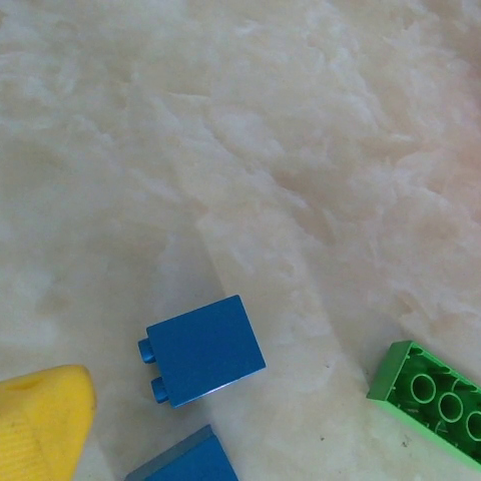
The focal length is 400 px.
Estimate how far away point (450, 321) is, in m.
0.22
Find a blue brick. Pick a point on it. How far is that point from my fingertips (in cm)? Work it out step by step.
Where the fingertips would meet: pixel (290, 387), depth ≈ 9.4 cm
Blue brick: pixel (205, 348), depth ≈ 15.3 cm
Ahead = object depth - fingertip depth = 15.3 - 9.4 = 5.9 cm
Right of the fingertips ≈ -3.2 cm
Down from the fingertips ≈ 0.6 cm
Distance = sqrt(ahead^2 + right^2 + down^2) = sqrt(5.9^2 + (-3.2)^2 + 0.6^2) = 6.7 cm
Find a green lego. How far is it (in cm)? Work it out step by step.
Location: (415, 386)
Opposite edges: (429, 432), (464, 378)
Apparent size = sqrt((464 - 429)^2 + (432 - 378)^2) = 64 px
True size ≈ 3.1 cm
Distance from the camera = focal length * true size / apparent size = 400 * 3.1 / 64 = 19.4 cm
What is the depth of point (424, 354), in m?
0.19
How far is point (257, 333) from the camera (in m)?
0.19
